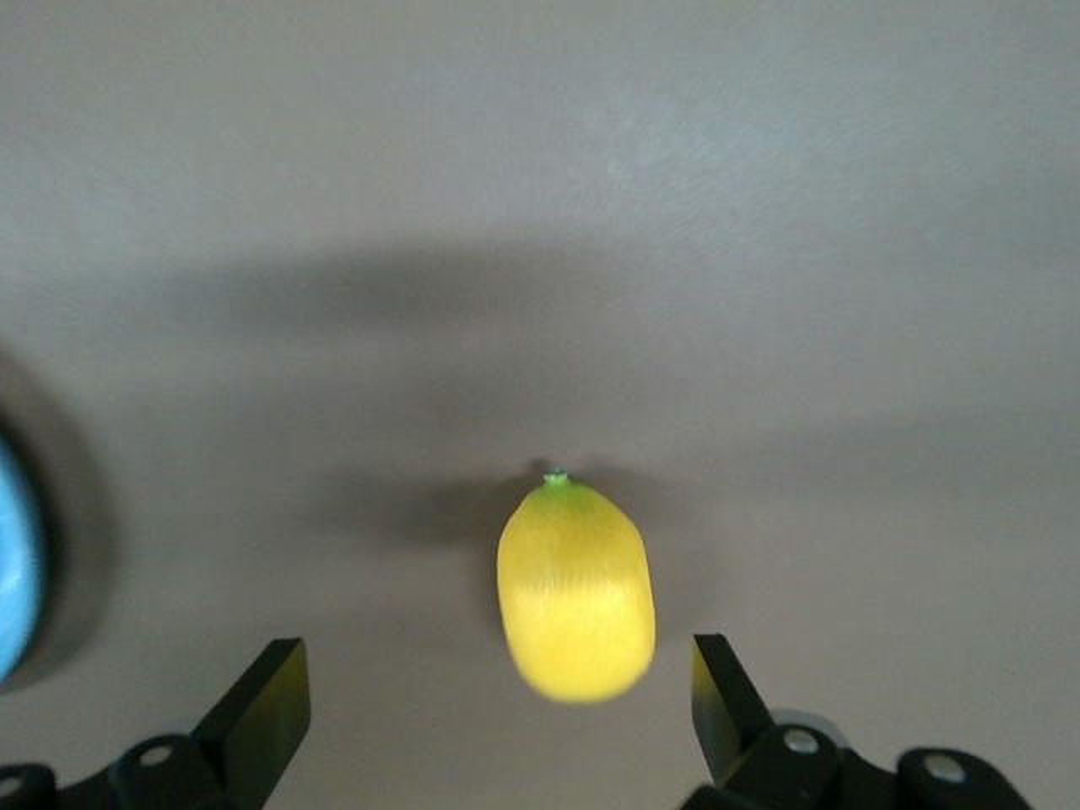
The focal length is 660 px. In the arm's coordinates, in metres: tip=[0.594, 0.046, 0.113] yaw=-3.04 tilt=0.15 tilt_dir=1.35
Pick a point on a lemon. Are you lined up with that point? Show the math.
Lemon: at (574, 588)
Where the gripper would land: (525, 499)
Offset right in the picture ≈ 0.019 m
Offset up in the picture ≈ -0.021 m
Picture right, in the arm's axes = (cos(yaw), sin(yaw)) = (cos(-3.04), sin(-3.04)) = (-0.995, -0.101)
Picture up, in the arm's axes = (-sin(yaw), cos(yaw)) = (0.101, -0.995)
Move = offset right * picture right + offset up * picture up = 0.019 * (-0.995, -0.101) + (-0.021) * (0.101, -0.995) = (-0.021, 0.019) m
Target = tip + move = (0.594, 0.046) + (-0.021, 0.019) = (0.573, 0.065) m
Distance to move = sqrt((-0.021)^2 + 0.019^2) = 0.028 m
Lined up (within 0.02 m)? 0.028 >= 0.02, so no
